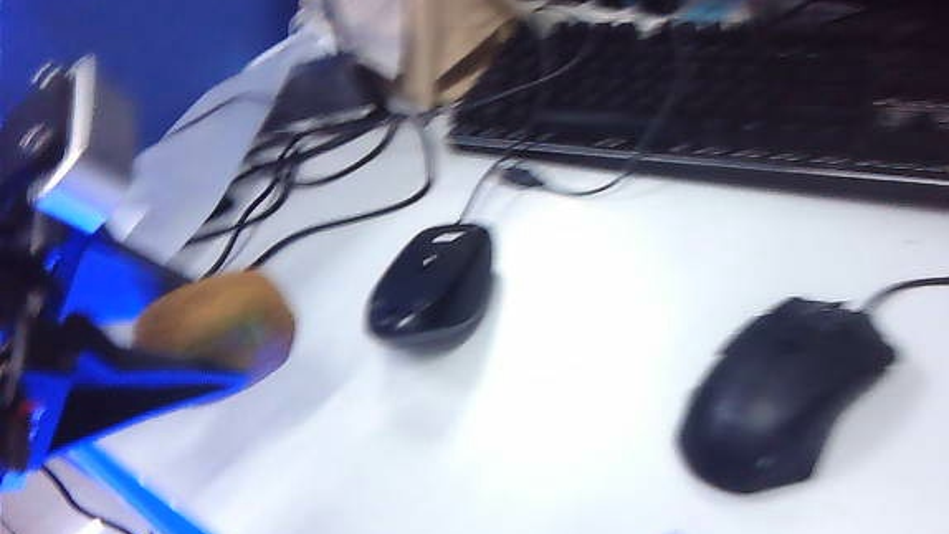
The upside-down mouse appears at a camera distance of 416 millimetres.
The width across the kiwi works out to 43 millimetres.
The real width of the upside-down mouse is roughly 63 millimetres.
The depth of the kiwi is 329 millimetres.
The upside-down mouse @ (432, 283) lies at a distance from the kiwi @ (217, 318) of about 120 millimetres.
